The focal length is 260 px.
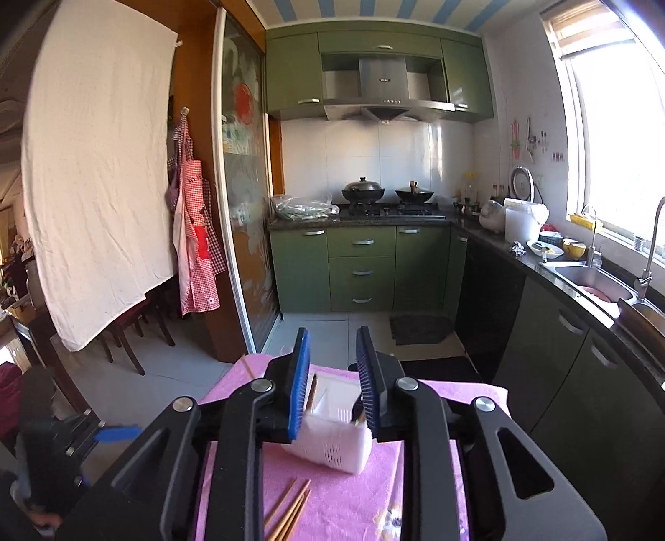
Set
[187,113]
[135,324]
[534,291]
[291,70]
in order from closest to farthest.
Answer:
1. [534,291]
2. [187,113]
3. [291,70]
4. [135,324]

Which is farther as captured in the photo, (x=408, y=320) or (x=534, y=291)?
(x=408, y=320)

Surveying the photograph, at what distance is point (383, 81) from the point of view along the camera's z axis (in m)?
1.530

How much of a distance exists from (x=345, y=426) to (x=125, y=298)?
1046 millimetres

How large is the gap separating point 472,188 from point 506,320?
1.428m

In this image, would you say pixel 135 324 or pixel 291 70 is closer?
pixel 291 70

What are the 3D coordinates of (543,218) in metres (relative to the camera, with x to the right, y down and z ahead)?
(1.058, -0.264, 0.947)

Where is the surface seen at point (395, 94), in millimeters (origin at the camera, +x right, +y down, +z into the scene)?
(470, -1313, 1556)

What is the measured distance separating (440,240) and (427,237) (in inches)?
3.88

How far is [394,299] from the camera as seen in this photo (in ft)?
6.268

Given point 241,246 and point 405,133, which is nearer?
point 241,246

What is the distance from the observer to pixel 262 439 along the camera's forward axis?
0.063 meters

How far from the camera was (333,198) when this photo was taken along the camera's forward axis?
2.150 m

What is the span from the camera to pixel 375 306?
6.380 feet

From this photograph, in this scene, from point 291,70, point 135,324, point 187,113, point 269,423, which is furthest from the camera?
point 135,324

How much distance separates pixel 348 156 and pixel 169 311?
216.5 cm

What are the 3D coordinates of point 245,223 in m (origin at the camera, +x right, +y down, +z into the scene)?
(-0.508, -0.275, 1.436)

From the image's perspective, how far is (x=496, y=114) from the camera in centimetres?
142.7

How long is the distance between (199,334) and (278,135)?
1776 mm

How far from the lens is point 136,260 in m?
0.892

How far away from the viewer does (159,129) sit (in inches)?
37.04

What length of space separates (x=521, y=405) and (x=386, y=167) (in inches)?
77.55

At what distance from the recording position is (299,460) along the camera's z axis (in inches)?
12.71
